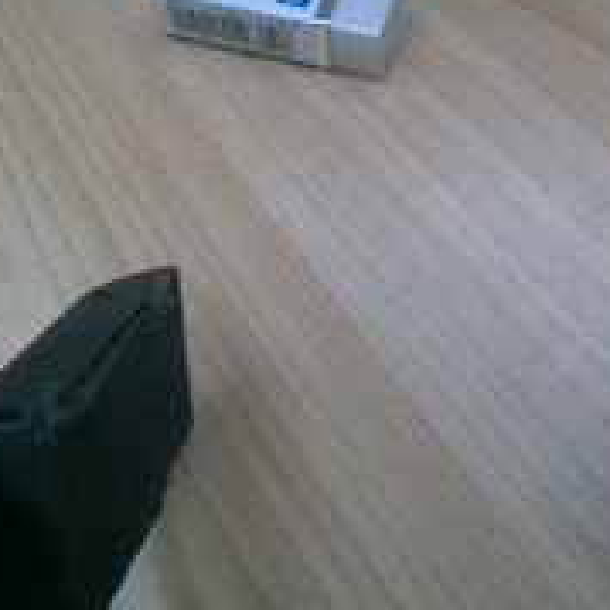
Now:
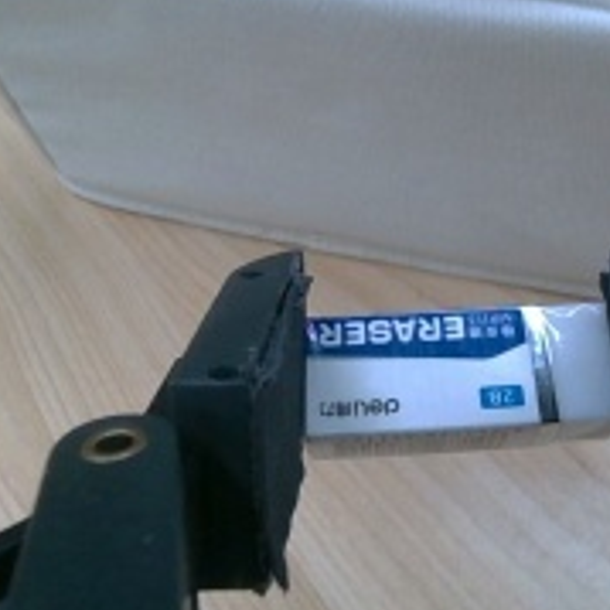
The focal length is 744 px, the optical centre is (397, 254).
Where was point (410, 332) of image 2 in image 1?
moved
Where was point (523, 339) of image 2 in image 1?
moved
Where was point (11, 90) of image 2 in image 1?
out of view
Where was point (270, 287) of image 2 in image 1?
on the gripper
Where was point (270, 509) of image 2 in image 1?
on the gripper
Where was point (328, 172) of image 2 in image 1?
out of view
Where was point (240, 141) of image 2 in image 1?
out of view
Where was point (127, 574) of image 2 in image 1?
on the gripper
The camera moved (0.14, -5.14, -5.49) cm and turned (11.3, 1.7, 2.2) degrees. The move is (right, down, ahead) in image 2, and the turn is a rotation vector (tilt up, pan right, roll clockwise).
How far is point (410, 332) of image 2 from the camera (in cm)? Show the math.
Same point in image 1: it moved, so can't triangulate
Depth by eye ≈ 9.9 cm
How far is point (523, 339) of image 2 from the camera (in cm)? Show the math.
Same point in image 1: it moved, so can't triangulate
Depth by eye ≈ 9.9 cm
